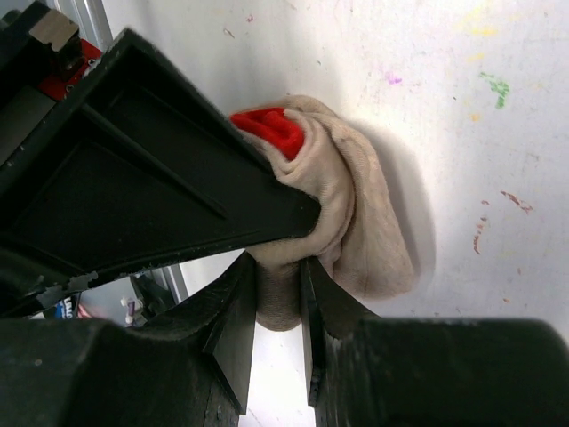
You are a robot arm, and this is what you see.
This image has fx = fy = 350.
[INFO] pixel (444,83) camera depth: 0.099 meters
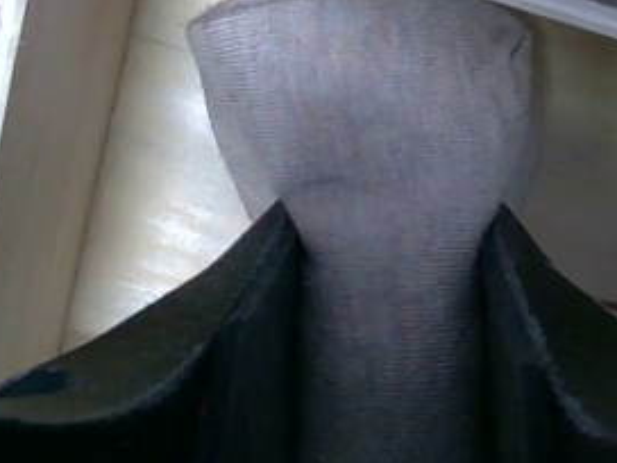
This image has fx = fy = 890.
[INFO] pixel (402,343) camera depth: 0.131 meters
